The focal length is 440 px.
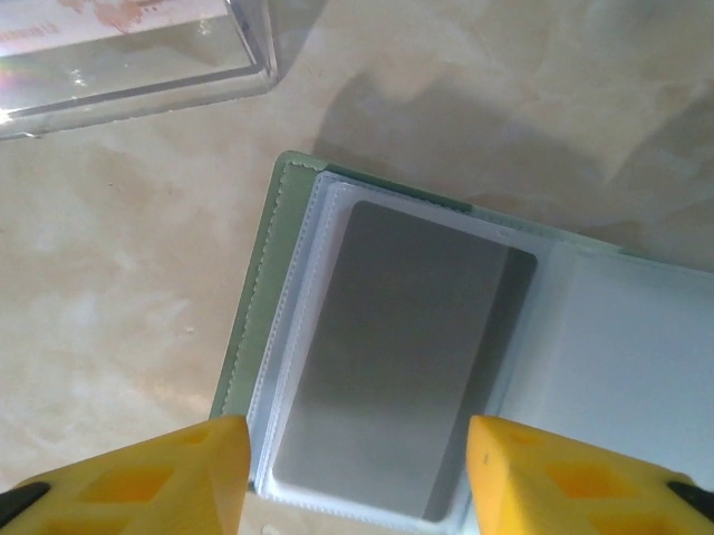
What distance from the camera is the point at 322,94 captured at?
0.129 metres

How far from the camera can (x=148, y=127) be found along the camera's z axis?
133 millimetres

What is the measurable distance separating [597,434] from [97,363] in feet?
0.501

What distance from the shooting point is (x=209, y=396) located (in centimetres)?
14.1

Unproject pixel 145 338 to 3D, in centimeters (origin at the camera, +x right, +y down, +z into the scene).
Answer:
(-6.8, 2.1, 14.0)

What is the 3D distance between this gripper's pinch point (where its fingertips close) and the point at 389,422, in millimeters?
34

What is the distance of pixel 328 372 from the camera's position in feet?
0.410

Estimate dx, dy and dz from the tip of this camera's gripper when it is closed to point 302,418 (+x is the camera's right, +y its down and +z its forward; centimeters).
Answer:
(-1.6, 0.7, 3.4)

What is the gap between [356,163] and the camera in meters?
0.131

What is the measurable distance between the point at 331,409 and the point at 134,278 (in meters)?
0.075

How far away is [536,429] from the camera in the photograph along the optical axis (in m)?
0.082

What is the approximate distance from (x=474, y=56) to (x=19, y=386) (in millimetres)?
178

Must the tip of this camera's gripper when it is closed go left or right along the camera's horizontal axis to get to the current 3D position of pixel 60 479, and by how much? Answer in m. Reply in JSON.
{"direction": "left", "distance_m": 0.045}

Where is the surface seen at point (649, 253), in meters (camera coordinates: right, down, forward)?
(0.087, -0.006, 0.130)

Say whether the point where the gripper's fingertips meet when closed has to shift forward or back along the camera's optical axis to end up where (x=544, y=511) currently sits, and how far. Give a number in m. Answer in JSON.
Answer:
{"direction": "back", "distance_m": 0.035}

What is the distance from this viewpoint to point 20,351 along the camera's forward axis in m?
0.143

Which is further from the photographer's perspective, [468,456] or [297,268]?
[297,268]

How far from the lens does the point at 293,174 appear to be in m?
0.130

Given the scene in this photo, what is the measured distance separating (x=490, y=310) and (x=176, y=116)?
109mm

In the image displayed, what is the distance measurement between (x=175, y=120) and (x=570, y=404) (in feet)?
0.461

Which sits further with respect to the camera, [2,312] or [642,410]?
[2,312]

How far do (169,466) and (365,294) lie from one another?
66 mm

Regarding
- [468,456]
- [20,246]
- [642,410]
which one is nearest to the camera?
[468,456]

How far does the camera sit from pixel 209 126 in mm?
132

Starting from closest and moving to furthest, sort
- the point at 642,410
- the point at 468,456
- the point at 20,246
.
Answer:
the point at 468,456, the point at 642,410, the point at 20,246

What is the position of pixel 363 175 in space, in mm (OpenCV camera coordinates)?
(2, -29, 130)
